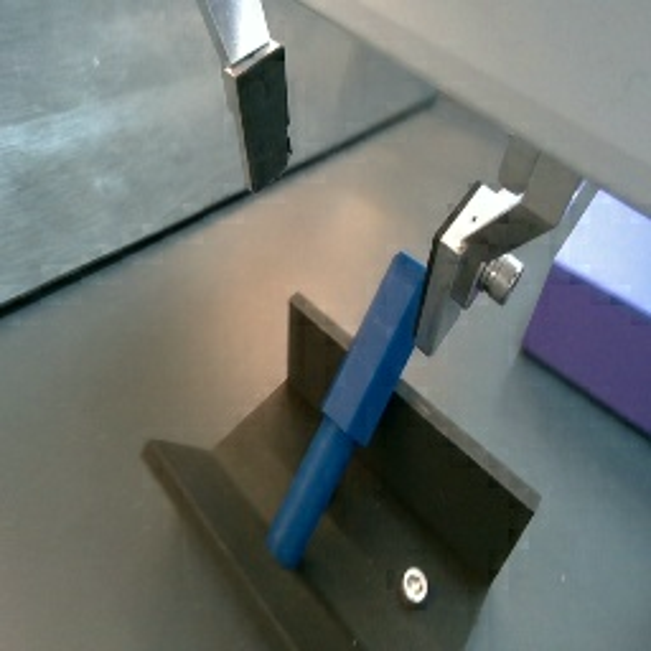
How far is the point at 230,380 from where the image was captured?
223 millimetres

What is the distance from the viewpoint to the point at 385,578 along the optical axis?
15.8cm

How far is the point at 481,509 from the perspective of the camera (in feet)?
0.488

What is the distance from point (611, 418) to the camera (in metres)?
0.227

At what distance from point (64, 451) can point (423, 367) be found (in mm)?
194

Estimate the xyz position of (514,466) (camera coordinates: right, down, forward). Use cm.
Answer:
(10.1, 5.5, 20.3)

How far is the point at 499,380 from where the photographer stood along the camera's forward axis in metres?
0.239

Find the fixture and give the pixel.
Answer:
(265,522)

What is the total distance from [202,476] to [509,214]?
131mm

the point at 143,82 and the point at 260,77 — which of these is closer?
the point at 260,77

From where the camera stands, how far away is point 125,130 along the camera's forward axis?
29.0 centimetres

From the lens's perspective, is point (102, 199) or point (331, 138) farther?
point (331, 138)

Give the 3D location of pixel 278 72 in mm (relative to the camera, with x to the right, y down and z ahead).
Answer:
(-16, -75, 156)

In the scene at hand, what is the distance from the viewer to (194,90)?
327mm

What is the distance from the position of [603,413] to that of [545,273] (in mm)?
109

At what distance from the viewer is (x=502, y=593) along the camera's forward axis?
16.5cm

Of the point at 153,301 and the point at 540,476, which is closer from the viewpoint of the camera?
the point at 540,476

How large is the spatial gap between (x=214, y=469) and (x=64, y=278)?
16.4cm
